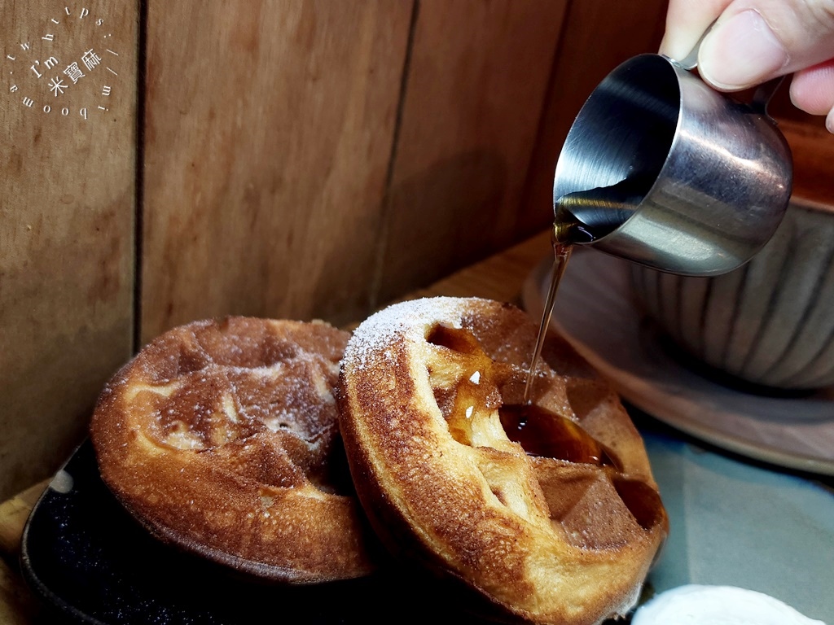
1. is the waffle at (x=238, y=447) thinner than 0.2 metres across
yes
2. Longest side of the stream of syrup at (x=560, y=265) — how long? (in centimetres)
Somewhere around 6.1 centimetres.
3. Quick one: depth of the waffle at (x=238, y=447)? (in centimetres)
It's roughly 34.8 centimetres from the lens.
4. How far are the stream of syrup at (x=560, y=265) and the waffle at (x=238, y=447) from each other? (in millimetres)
approx 116 millimetres
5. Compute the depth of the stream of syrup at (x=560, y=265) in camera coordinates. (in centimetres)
37.6 centimetres.
